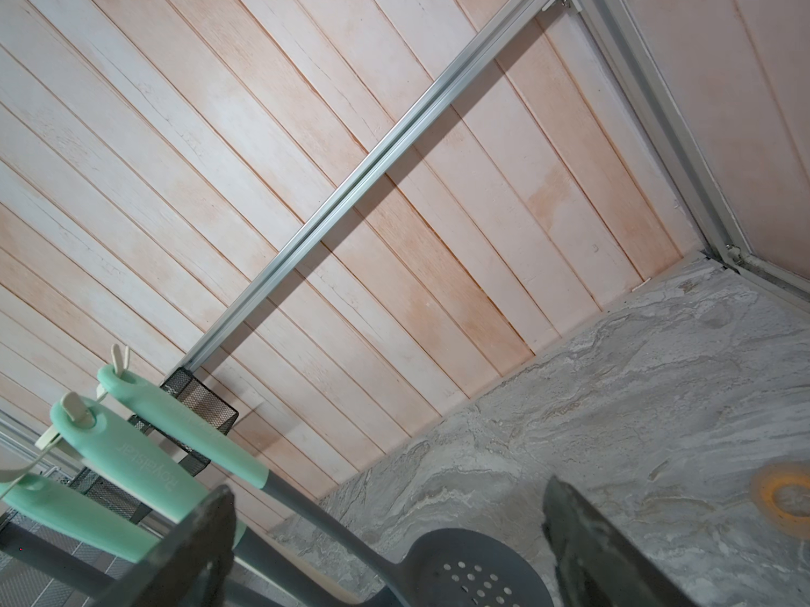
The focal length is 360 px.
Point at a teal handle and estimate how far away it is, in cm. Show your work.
Pixel: (134, 390)
Opposite edges: (100, 369), (266, 480)
Span in the image = √((266 - 100)² + (480 - 369)²) = 200 px
Physical span ≈ 10.9 cm
Depth = focal length · physical span / span in the image = 360 · 10.9 / 200 = 19.6 cm
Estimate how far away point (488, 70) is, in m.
0.446
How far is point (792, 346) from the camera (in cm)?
34.2
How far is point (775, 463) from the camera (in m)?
0.297
